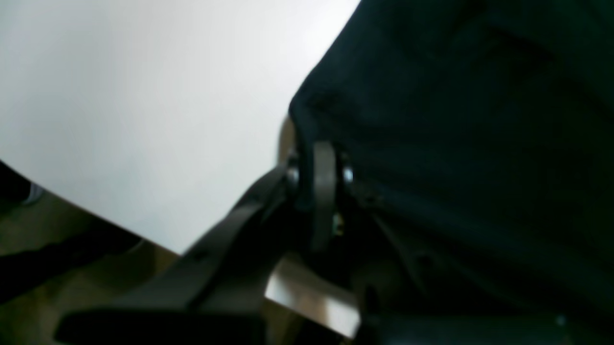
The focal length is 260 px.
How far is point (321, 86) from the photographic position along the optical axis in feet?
0.542

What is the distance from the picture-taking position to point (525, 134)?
164mm

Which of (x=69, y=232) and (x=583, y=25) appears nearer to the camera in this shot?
(x=583, y=25)

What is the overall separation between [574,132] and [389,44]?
0.423 ft

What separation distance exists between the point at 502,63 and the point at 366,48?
3.36 inches

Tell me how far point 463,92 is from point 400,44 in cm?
5.0

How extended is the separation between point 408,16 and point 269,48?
9.2 centimetres

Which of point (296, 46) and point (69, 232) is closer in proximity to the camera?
point (296, 46)

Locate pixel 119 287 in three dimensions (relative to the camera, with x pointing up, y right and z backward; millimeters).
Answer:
(-367, -632, -845)

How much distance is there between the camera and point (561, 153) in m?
0.163

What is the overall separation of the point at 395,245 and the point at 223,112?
0.153 metres

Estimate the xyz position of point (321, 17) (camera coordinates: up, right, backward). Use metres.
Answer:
(0.105, 0.006, -0.173)

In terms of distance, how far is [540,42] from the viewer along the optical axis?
6.21 inches

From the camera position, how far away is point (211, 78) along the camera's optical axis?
181 mm

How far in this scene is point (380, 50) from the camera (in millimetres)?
165

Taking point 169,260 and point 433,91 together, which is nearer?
point 433,91

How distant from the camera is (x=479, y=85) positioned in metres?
0.161

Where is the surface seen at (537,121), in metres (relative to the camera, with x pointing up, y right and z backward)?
(0.034, 0.142, -0.163)

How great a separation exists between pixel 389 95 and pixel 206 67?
12.6 cm

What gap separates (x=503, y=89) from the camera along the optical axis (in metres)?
0.161

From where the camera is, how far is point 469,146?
0.163 metres
